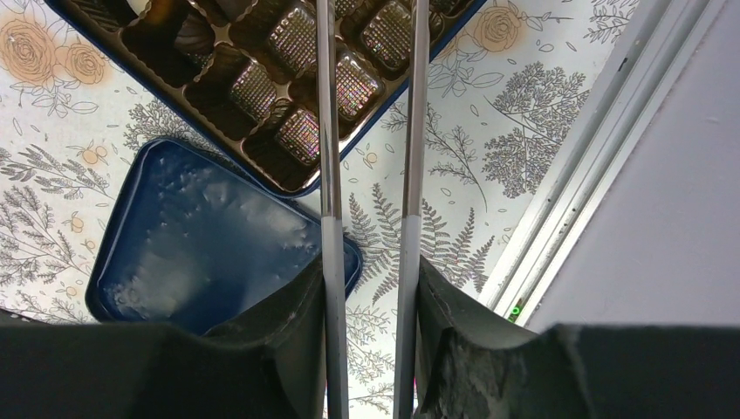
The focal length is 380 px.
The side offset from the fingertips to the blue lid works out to 13.1 cm to the left.
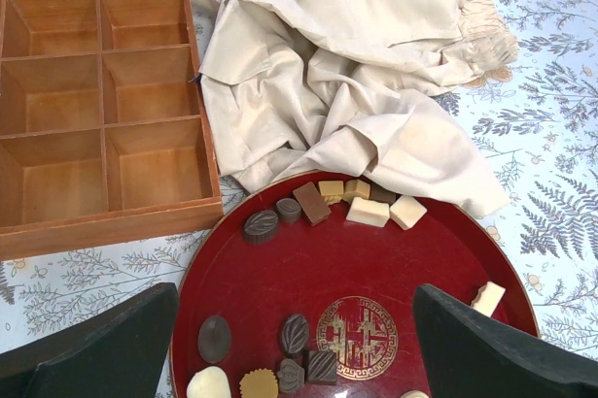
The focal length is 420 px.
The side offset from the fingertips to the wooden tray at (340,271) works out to 3.6 cm to the right.
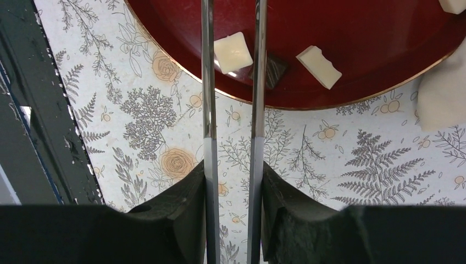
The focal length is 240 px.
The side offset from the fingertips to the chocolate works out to 3.5 cm to the right.
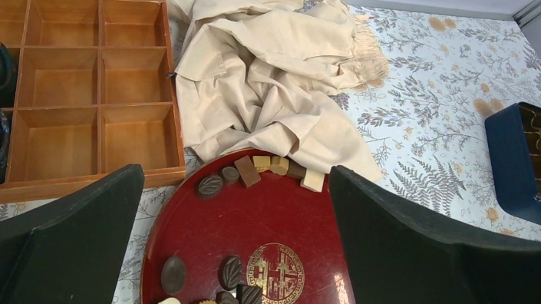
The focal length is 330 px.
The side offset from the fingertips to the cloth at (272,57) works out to 4.3 cm to the right.
